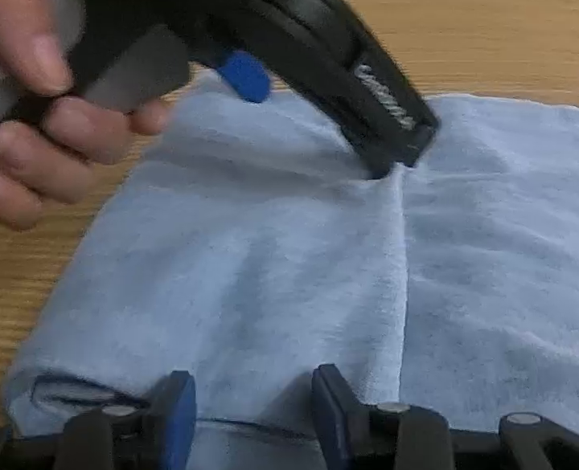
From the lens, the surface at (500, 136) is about 10.3 in away.
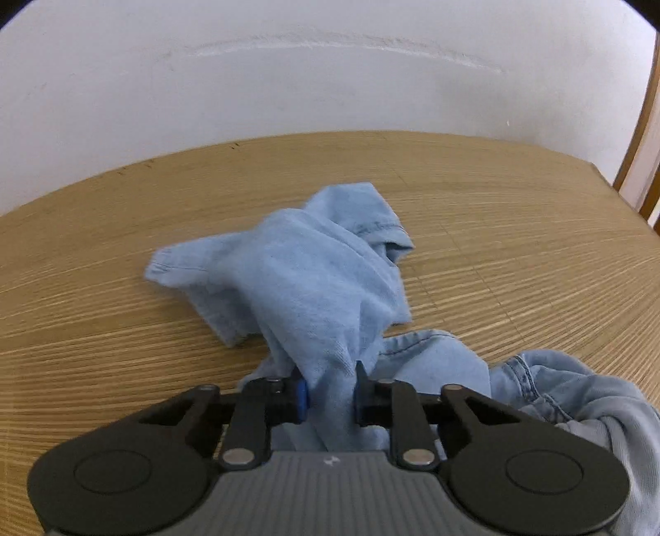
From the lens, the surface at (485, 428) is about 2.5 in away.
